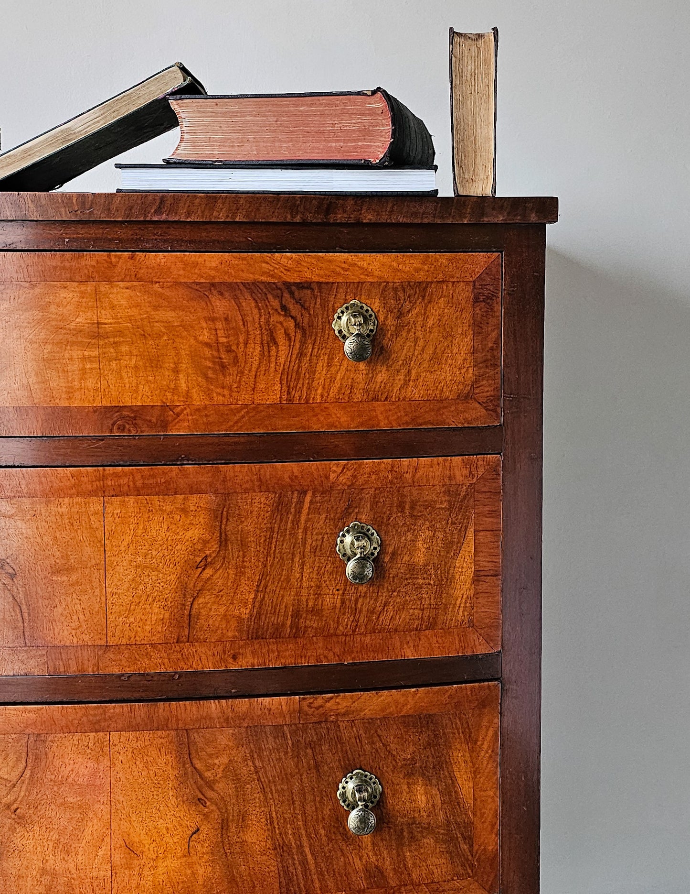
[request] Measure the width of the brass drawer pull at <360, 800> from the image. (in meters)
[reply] 0.03 meters
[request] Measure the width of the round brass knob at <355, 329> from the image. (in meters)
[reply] 0.04 meters
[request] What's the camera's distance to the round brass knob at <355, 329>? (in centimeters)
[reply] 111 centimeters
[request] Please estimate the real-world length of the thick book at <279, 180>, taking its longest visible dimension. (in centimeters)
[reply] 27 centimeters
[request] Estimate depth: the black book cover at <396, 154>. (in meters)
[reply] 1.10 meters
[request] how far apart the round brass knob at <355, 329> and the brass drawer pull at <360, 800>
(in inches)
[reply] 16 inches
